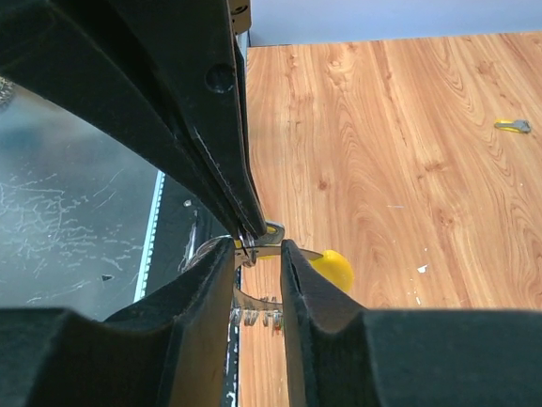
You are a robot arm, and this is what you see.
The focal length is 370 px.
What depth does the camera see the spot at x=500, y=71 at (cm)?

Its depth is about 65cm.

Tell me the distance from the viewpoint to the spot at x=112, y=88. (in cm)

About 8cm.

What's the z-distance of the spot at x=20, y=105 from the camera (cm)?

The spot at x=20, y=105 sits about 66cm away.

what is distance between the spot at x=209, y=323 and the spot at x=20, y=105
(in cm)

Just about 75cm.

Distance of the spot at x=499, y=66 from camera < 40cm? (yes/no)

no

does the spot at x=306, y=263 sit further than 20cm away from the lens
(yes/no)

no

